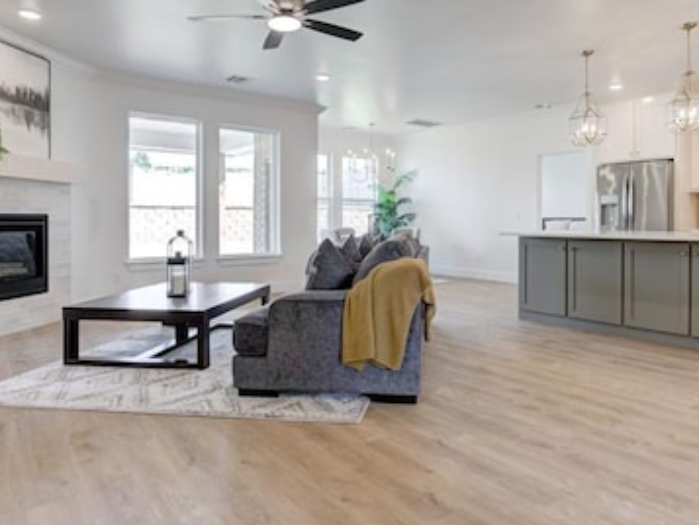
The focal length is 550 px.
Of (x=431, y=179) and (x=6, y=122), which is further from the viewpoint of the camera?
(x=431, y=179)

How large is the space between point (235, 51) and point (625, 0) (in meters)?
3.53

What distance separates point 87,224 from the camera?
623 centimetres

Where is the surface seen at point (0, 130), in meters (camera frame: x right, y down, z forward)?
(-3.01, -1.17, 4.92)

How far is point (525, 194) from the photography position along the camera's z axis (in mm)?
8572

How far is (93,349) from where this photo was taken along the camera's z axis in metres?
4.55

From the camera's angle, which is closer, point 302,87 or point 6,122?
point 6,122

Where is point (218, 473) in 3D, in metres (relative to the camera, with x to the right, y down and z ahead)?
(-0.55, 0.89, 2.46)

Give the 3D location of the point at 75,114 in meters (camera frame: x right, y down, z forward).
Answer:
(-2.91, -1.60, 5.99)

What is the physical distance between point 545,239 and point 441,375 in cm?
238

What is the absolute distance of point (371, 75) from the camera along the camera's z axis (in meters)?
6.14

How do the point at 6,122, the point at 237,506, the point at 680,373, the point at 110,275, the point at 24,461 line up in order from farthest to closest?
1. the point at 110,275
2. the point at 6,122
3. the point at 680,373
4. the point at 24,461
5. the point at 237,506

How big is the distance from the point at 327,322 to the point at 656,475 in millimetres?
1802

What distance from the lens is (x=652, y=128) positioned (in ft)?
21.9

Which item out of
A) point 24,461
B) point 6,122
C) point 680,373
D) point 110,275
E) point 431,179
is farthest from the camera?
point 431,179

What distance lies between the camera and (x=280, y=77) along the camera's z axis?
634 cm

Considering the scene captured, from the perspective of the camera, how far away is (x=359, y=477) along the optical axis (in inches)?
94.2

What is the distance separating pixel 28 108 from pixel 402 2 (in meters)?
3.70

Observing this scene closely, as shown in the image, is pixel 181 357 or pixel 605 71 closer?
pixel 181 357

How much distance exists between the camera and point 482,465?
2464mm

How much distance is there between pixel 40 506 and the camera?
2227 millimetres

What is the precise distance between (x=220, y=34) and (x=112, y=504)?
394 centimetres

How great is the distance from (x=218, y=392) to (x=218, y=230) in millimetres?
4035
